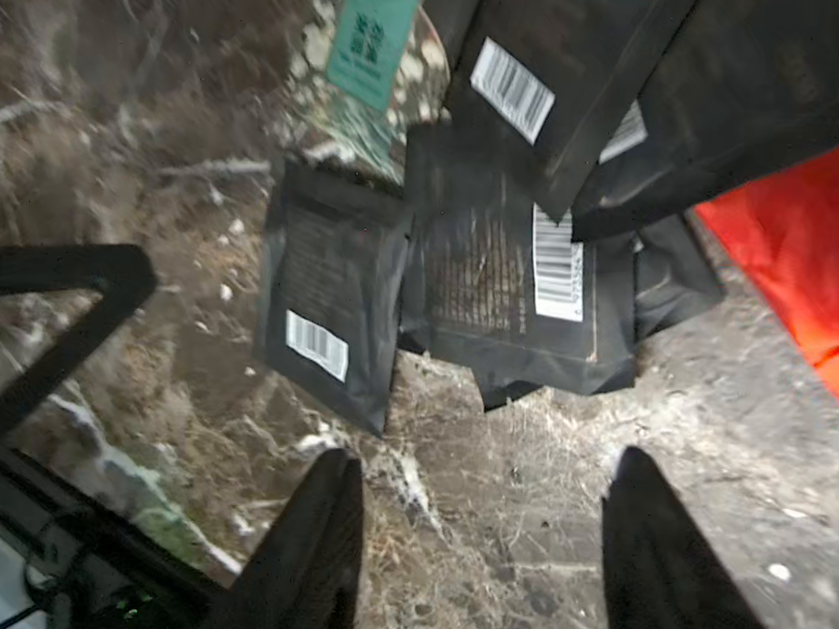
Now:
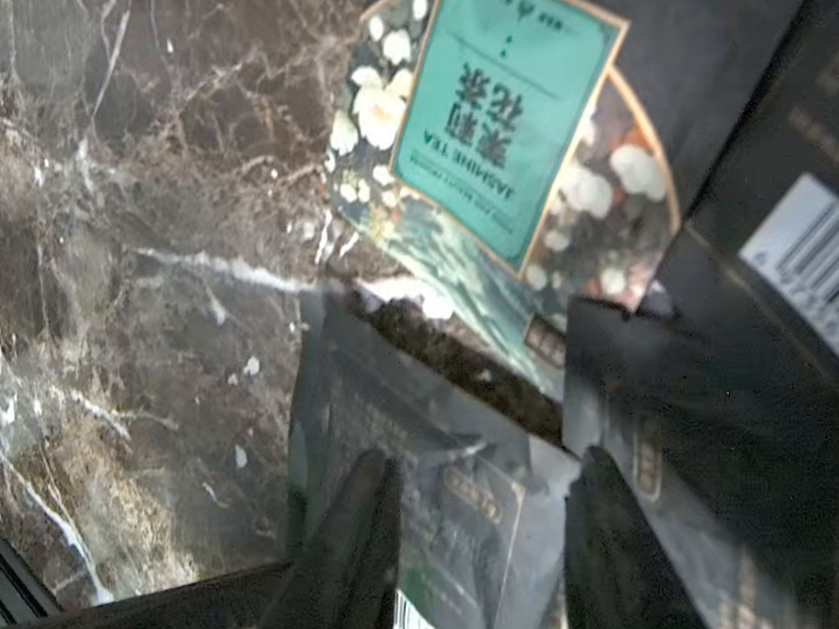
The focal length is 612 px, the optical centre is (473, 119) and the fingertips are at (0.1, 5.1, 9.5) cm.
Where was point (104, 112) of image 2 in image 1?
[144, 83]
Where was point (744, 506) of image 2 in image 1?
[472, 193]
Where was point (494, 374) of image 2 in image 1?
[374, 181]
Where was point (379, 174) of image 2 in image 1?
[318, 83]
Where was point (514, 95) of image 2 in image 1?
[380, 26]
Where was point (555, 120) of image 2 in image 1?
[398, 35]
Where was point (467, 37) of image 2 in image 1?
[359, 0]
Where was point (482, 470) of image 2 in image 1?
[366, 225]
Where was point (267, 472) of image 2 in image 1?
[244, 294]
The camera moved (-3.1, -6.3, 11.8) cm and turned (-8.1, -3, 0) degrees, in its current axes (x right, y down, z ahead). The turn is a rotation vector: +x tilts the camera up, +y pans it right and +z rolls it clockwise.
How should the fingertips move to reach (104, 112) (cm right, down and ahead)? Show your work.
Match in image 1: (144, 83)
Lens distortion: small
Corrected for the turn = (144, 83) rotated by (8.1, 3, 0) degrees = (179, -3)
Parallax in y = -3 - 112 = -115 px
Pixels from centre = -3 - 119 = -122 px
Depth = (focal length · move down - pixels from centre · move ahead) / parallax = (612 · (-6.3) - (-122) · 11.8) / (-115) = (-3855.6 - (-1439.6)) / (-115) = -2416 / (-115) = 21.0 cm
Right of the camera = (x - centre x) · depth / focal length = (104 - 473) · 21.0 / 612 = -12.7 cm
Down from the camera = (y - centre y) · depth / focal length = (112 - 119) · 21.0 / 612 = -0.2 cm
Offset = (right, down, depth) - fingertips = (-12.7, -0.2, 21.0) - (0.1, 5.1, 9.5) = (-12.8, -5.3, 11.5) cm
Between the fingers? no
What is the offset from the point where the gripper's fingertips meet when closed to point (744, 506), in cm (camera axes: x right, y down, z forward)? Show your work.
Match in image 1: (472, 193)
Lens distortion: small
Corrected for the turn = (472, 193) rotated by (8.1, 3, 0) degrees = (504, 106)
Parallax in y = 106 - 506 = -400 px
Pixels from centre = 106 - 119 = -13 px
Depth = (focal length · move down - pixels from centre · move ahead) / parallax = (612 · (-6.3) - (-13) · 11.8) / (-400) = (-3855.6 - (-153.4)) / (-400) = -3702.2 / (-400) = 9.3 cm
Right of the camera ≈ 4.1 cm
Down from the camera ≈ 5.5 cm
Offset = (right, down, depth) - fingertips = (4.1, 5.5, 9.3) - (0.1, 5.1, 9.5) = (4.0, 0.4, -0.2) cm
Between the fingers? maybe
